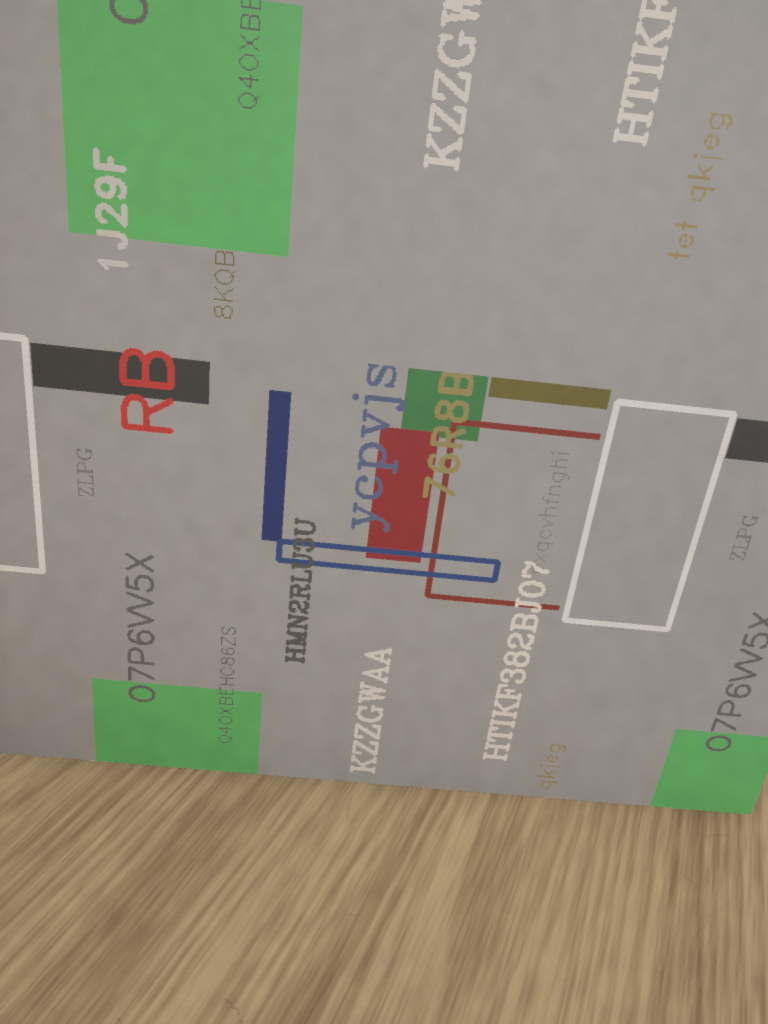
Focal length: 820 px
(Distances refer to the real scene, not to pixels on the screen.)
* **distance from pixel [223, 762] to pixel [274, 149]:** 5.4 inches
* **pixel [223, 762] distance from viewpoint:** 7.9 inches
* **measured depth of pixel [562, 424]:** 6.4 inches
